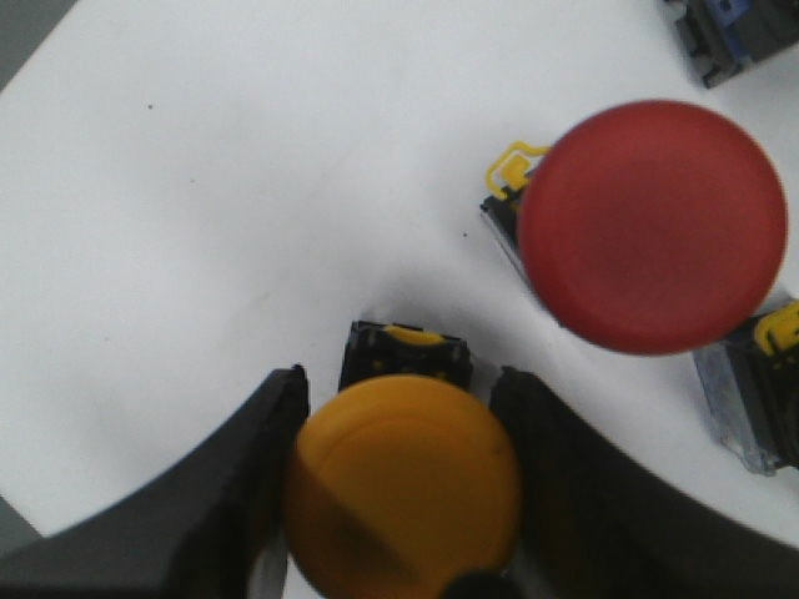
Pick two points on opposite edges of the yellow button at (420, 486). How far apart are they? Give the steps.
Actual size ≈ 3.7 cm
Edges: (285, 486), (519, 486)
Size in pixels = 519 − 285 = 234 px
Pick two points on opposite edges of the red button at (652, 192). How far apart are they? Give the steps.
Actual size ≈ 3.7 cm
Edges: (652, 101), (652, 352)
Size in pixels = 352 − 101 = 251 px
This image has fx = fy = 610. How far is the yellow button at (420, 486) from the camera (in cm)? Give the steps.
Depth = focal length × actual size ÷ size in pixels = 610 × 3.7 ÷ 234 = 9.6 cm
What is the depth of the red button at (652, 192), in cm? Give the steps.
Depth = focal length × actual size ÷ size in pixels = 610 × 3.7 ÷ 251 = 9.0 cm
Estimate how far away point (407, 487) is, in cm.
9.5
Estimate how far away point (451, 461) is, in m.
0.10
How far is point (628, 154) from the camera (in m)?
0.09
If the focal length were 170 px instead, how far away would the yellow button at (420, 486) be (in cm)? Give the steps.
Depth = focal length × actual size ÷ size in pixels = 170 × 3.7 ÷ 234 = 2.7 cm
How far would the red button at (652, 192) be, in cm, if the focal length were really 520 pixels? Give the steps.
Depth = focal length × actual size ÷ size in pixels = 520 × 3.7 ÷ 251 = 7.7 cm
